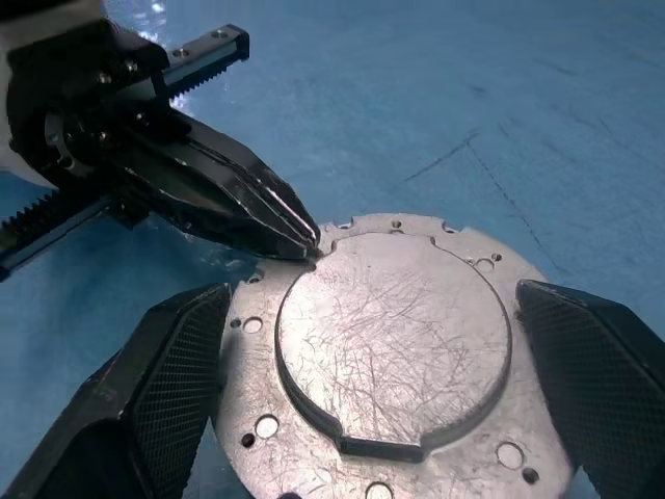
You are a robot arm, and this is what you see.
camera to the point seen at <395, 344> distance pls
Answer: Roughly 0.092 m.
How far into the scene is pixel <112, 376>, counting from the camera?
Answer: 0.063 m.
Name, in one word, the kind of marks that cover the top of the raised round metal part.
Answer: Scratches
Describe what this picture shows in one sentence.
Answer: A round silver metal part with a raised disc and small holes around its rim sits between two black gripper fingers over a blue surface, while another black robotic gripper reaches in from the upper left and touches the part's edge.
Report the depth value at pixel <327, 340>.
Answer: About 0.095 m.
